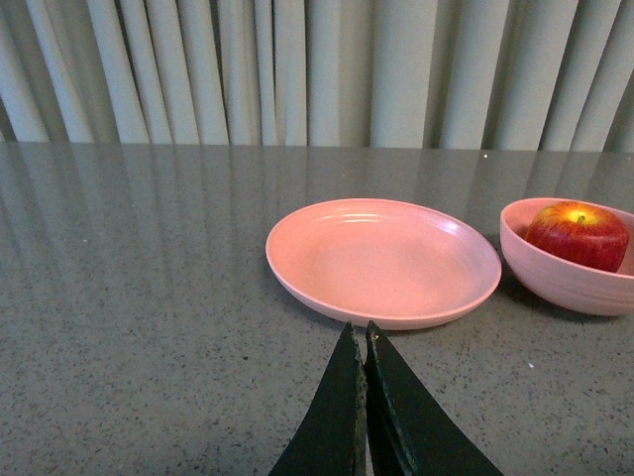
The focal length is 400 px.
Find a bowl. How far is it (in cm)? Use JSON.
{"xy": [566, 278], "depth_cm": 26.9}
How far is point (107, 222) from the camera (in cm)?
43.0
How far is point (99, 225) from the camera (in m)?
0.425
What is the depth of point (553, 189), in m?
0.555
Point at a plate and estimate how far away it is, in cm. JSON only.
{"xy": [380, 258], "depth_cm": 36.4}
